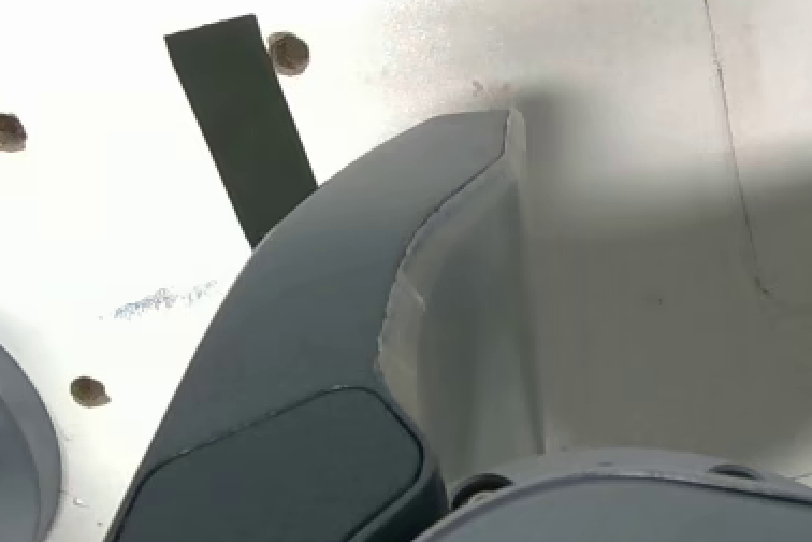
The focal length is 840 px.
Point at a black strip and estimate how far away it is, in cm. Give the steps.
Location: (222, 61)
Edges: (207, 142), (289, 111)
Apparent size = √((289 − 207)² + (142 − 111)²) = 88 px
Real size ≈ 1.9 cm
Distance = focal length × real size ÷ apparent size = 840 × 1.9 ÷ 88 = 18.1 cm
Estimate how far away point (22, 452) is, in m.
0.20
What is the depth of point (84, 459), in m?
0.21
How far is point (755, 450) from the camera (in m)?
0.22
